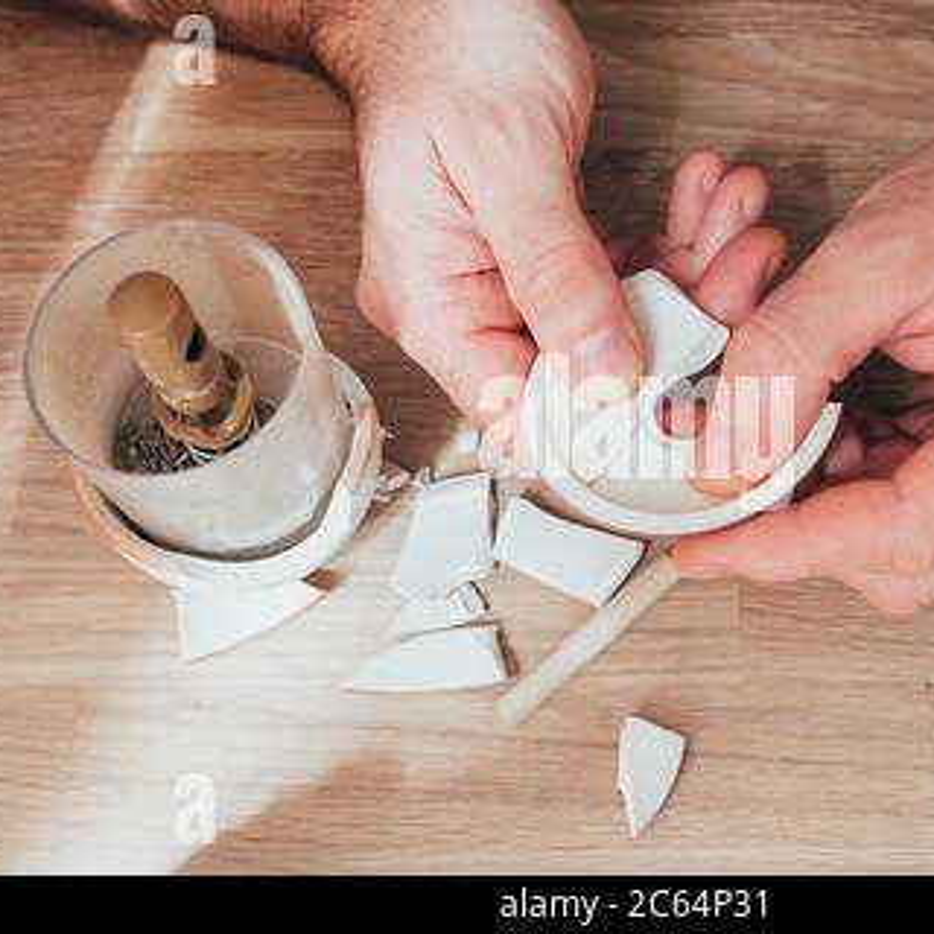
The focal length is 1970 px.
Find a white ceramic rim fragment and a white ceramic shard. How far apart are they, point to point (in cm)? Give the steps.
White ceramic rim fragment: at (672, 448), depth ≈ 46.9 cm
White ceramic shard: at (634, 439), depth ≈ 46.9 cm
Offset across the image ≈ 0.9 cm
Depth offset = 46.9 - 46.9 = 0.0 cm
Straight-line distance = sqrt(offset across the image^2 + depth offset^2) = sqrt(0.9^2 + 0.0^2) = 0.9 cm
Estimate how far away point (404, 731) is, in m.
0.467
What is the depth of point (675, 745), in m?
0.464
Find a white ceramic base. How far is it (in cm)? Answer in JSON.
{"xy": [272, 564], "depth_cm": 46.3}
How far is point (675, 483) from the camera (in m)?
0.476
